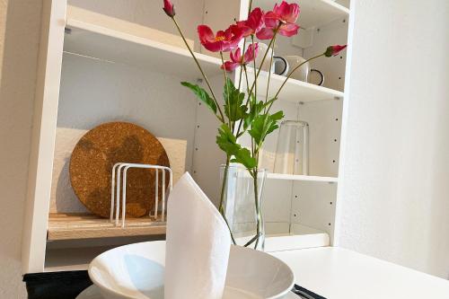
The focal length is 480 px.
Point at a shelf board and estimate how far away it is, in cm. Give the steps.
Position in the image: (134, 50)
Opposite edges: (66, 34), (220, 72)
Apparent size = sqrt((220 - 66)**2 + (72 - 34)**2) = 159 px
Physical size ~ 26.3 cm
Distance from the camera = focal length * physical size / apparent size = 480 * 26.3 / 159 = 79.4 cm
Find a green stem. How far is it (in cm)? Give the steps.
Position in the image: (199, 68)
Opposite edges: (173, 16), (224, 122)
Apparent size = sqrt((224 - 173)**2 + (122 - 16)**2) = 118 px
Physical size ~ 18.0 cm
Distance from the camera = focal length * physical size / apparent size = 480 * 18.0 / 118 = 73.2 cm
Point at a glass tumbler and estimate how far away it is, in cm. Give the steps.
Position in the image: (293, 148)
Opposite edges: (290, 173), (294, 120)
Apparent size = sqrt((294 - 290)**2 + (173 - 120)**2) = 53 px
Physical size ~ 11.8 cm
Distance from the camera = focal length * physical size / apparent size = 480 * 11.8 / 53 = 106.9 cm
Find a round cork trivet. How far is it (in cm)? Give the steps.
Position in the image: (102, 163)
Opposite edges: (70, 179), (166, 155)
Apparent size = sqrt((166 - 70)**2 + (179 - 155)**2) = 99 px
Physical size ~ 17.7 cm
Distance from the camera = focal length * physical size / apparent size = 480 * 17.7 / 99 = 85.8 cm
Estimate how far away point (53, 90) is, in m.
0.67
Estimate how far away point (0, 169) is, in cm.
77.8
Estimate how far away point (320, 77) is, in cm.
102.9
